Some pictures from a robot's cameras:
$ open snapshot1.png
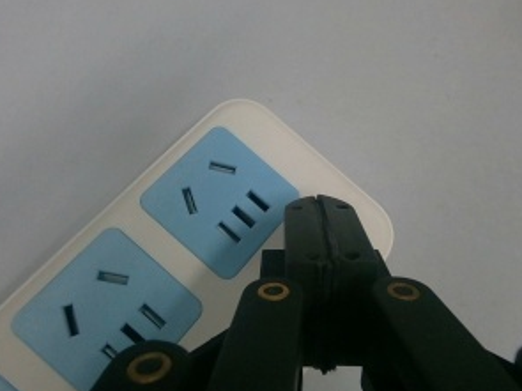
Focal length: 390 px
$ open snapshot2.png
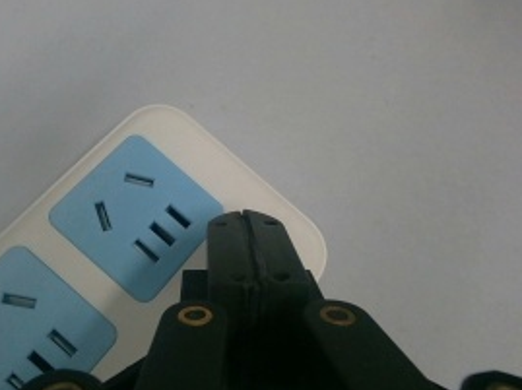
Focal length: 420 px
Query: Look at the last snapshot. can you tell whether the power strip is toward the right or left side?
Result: left
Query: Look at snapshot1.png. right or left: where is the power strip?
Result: left
